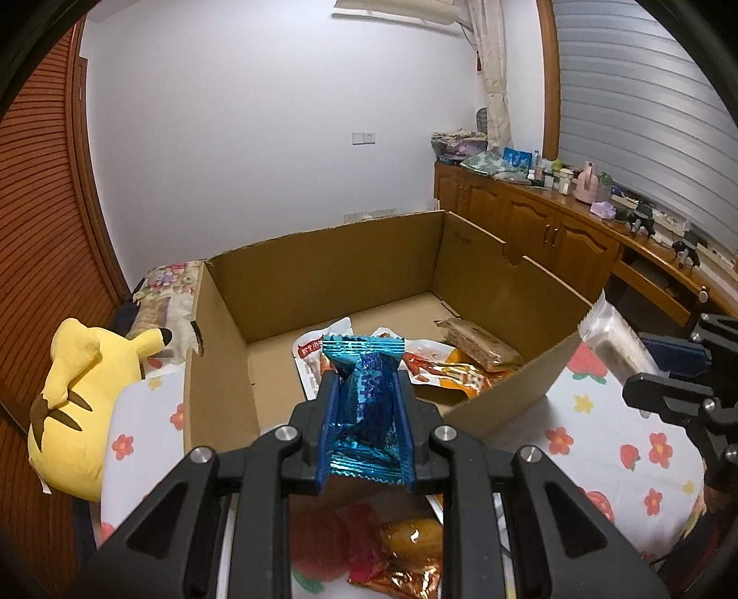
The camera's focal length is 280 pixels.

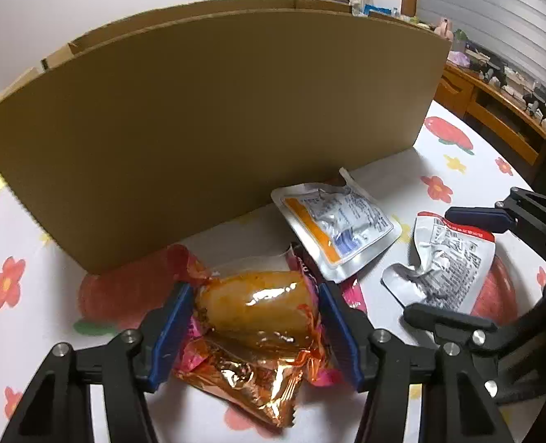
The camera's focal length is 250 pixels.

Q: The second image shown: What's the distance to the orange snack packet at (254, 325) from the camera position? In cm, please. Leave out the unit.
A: 10.0
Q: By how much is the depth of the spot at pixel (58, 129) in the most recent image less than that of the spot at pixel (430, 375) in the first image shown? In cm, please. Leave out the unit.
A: 20.2
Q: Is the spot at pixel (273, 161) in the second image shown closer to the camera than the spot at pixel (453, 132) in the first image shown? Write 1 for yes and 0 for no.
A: 1
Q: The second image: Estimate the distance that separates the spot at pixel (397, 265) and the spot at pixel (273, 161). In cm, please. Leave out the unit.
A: 10.1
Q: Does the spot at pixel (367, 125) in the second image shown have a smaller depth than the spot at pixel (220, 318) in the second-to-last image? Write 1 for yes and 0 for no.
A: 1
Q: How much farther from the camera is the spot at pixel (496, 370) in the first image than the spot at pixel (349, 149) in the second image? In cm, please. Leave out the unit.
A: 8.2
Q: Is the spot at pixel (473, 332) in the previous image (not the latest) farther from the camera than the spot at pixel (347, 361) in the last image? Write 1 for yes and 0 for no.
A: 1
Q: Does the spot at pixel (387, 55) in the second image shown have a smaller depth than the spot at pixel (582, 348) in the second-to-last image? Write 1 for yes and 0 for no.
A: 1
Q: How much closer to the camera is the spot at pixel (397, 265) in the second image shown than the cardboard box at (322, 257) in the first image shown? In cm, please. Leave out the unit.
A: 17.0
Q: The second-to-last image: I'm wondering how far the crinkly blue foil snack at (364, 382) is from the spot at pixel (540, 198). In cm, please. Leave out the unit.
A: 152.7
